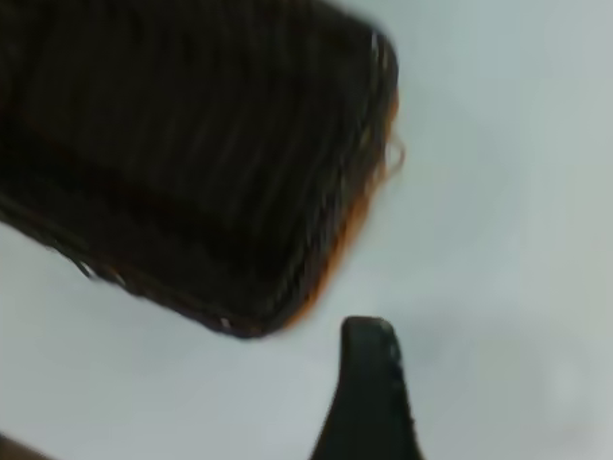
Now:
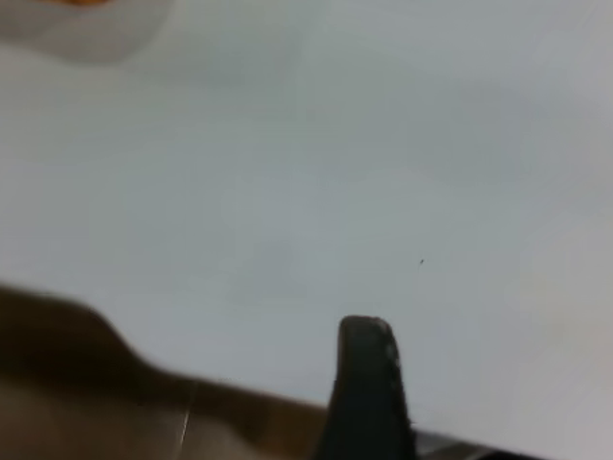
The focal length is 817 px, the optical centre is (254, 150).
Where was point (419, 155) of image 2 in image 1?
out of view
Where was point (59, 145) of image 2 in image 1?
[220, 404]
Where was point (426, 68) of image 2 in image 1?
[540, 399]
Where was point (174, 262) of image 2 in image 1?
out of view
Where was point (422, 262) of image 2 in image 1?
out of view
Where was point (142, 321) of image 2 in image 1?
out of view
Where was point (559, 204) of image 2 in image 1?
out of view
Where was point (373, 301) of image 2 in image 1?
out of view
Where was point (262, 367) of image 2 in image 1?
out of view
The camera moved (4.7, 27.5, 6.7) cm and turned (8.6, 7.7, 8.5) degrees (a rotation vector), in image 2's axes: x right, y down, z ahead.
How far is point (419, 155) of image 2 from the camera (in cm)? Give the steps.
Same point in image 1: out of view, so can't triangulate
Estimated depth ≈ 46.8 cm
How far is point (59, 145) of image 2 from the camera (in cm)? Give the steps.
Same point in image 1: (220, 404)
Lens distortion: small
Corrected for the turn = (220, 404) rotated by (-8.6, -7.7, -8.5) degrees = (154, 561)
Shift in y = 561 − 145 = 416 px
Pixels from centre = 561 − 150 = 411 px
Depth = (focal length × move down − pixels from centre × move ahead) ÷ shift = (817 × 27.5 − 411 × 6.7) ÷ 416 = (22467.5 − 2753.7) ÷ 416 = 19713.8 ÷ 416 = 47.4 cm
